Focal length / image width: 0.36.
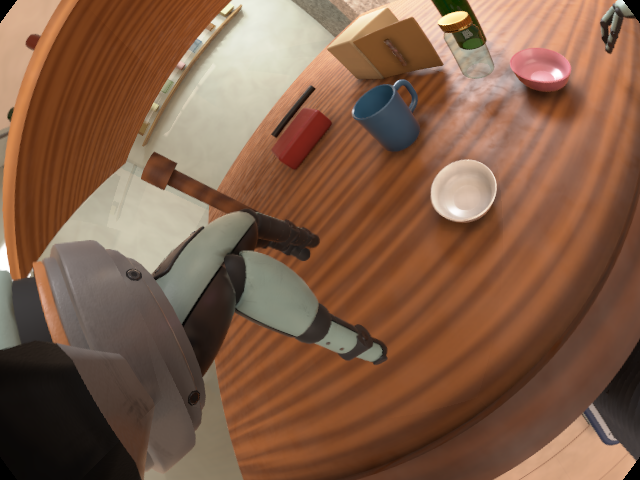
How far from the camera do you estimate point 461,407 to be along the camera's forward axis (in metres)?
0.155

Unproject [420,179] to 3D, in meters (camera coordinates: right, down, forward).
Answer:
(0.140, -0.084, 0.296)

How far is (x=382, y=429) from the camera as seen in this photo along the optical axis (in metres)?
0.198

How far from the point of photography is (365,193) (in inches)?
14.37

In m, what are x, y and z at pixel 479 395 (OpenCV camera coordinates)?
(0.151, 0.147, 0.149)

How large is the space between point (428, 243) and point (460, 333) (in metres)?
0.111

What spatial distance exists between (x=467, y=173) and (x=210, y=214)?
117.7cm

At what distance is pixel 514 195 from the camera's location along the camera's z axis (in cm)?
19.1

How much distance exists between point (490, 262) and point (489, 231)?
0.114ft

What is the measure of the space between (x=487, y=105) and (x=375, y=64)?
0.947 ft

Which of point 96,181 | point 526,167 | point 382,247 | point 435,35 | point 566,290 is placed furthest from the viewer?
point 96,181

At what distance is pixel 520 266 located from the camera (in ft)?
0.551

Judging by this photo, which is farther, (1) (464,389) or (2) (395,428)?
(2) (395,428)

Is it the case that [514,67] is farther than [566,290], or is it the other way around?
[514,67]

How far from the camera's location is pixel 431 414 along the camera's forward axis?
6.78 inches

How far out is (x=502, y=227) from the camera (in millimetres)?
194

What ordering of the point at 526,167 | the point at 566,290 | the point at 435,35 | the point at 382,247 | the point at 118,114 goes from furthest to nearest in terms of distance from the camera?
the point at 118,114
the point at 435,35
the point at 382,247
the point at 526,167
the point at 566,290

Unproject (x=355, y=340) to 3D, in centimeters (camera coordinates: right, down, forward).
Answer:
(1.6, 4.6, 10.0)

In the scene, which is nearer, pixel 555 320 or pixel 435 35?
pixel 555 320

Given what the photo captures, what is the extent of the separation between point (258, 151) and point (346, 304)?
815 mm

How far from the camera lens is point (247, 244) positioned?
0.304 ft

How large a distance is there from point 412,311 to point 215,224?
22.8cm

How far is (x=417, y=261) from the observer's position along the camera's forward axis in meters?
0.259
